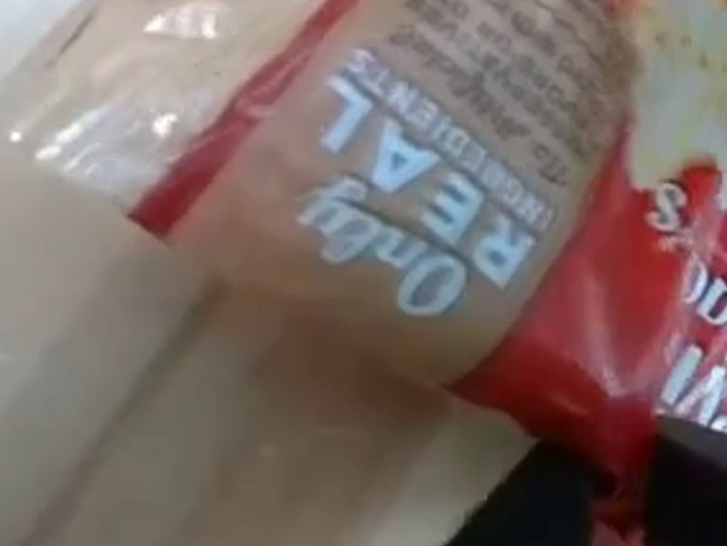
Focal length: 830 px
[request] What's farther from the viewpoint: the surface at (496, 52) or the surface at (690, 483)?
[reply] surface at (496, 52)
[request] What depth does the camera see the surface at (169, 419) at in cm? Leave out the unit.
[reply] 10.3
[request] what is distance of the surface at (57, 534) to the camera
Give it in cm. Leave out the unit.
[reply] 9.7
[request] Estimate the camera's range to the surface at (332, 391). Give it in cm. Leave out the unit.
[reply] 11.4
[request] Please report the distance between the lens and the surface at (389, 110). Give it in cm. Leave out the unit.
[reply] 9.4
